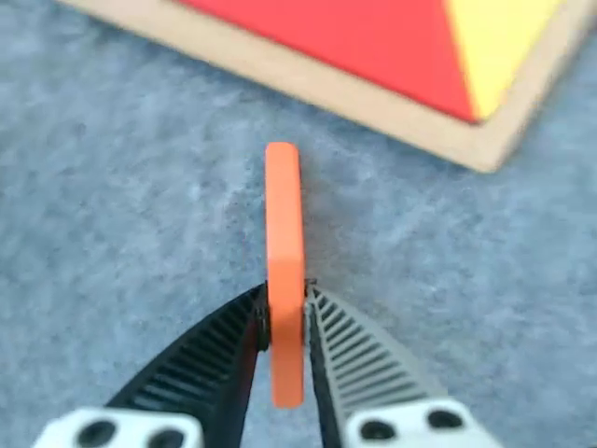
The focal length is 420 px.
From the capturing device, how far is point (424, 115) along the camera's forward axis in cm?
10.5

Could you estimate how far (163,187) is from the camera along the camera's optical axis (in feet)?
0.414

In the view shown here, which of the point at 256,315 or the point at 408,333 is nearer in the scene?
the point at 256,315

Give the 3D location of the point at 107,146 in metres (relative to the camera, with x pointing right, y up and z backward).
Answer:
(-0.055, 0.023, -0.123)

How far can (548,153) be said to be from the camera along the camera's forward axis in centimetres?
11.4

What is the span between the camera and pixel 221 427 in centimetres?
8.1

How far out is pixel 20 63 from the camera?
0.117 m

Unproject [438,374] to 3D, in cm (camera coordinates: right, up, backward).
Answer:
(4.7, -5.1, -14.2)

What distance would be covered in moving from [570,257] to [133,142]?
0.431ft

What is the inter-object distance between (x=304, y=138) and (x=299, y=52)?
24mm

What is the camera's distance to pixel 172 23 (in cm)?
10.1

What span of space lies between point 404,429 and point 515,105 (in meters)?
0.079

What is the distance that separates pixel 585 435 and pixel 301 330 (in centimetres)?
11.3

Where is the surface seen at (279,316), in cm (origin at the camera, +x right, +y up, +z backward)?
(-0.5, -2.5, -11.5)

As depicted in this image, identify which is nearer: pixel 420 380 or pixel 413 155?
pixel 420 380

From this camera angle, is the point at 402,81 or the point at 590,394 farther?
the point at 590,394

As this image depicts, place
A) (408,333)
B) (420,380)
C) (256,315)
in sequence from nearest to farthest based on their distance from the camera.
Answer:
(420,380) → (256,315) → (408,333)

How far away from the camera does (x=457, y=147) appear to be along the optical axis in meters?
0.107

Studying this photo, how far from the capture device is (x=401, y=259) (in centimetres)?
12.8

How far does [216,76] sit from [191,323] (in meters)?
0.080

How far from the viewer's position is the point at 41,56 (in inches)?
4.56

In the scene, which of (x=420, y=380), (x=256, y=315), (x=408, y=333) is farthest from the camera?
(x=408, y=333)

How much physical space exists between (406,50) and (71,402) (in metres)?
0.165
